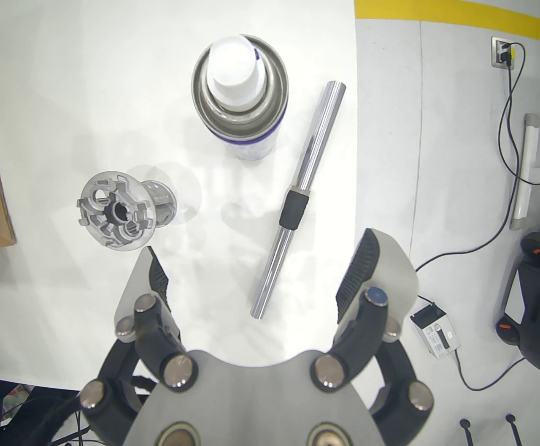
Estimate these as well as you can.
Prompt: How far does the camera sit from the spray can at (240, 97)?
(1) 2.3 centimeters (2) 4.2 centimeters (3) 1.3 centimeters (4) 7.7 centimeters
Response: 4

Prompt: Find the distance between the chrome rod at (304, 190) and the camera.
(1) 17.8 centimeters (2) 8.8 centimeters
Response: 1

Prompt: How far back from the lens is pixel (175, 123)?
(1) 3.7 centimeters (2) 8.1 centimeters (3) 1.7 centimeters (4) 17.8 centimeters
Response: 4

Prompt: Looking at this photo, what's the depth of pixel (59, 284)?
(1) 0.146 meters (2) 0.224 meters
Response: 2

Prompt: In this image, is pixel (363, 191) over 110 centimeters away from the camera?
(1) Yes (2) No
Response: 2

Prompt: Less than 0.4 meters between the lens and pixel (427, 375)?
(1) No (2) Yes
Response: 1

